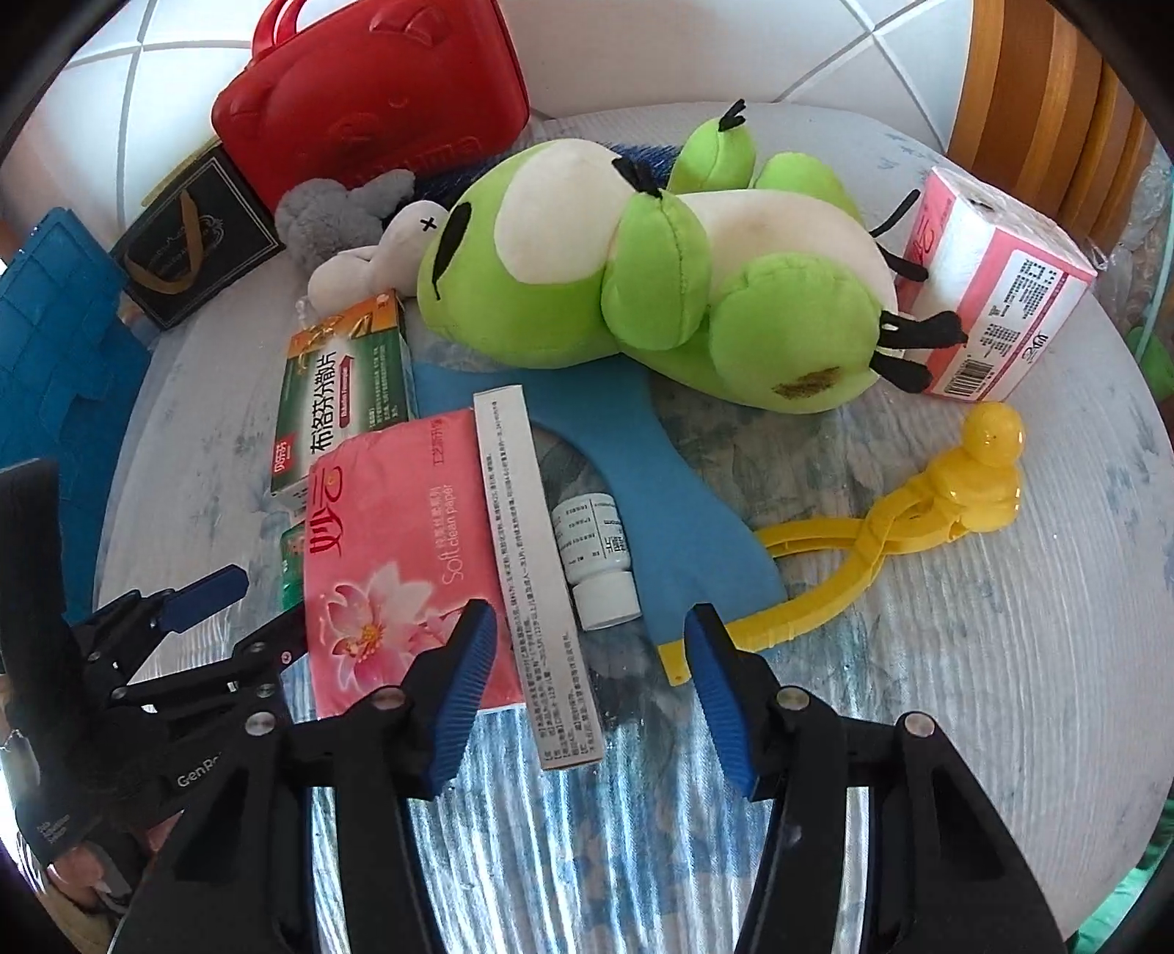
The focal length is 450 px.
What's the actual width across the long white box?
18mm.
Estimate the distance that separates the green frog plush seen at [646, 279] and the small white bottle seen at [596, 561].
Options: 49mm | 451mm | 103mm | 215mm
103mm
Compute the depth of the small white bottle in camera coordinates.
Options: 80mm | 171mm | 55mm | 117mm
171mm
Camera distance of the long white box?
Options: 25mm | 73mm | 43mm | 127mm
127mm
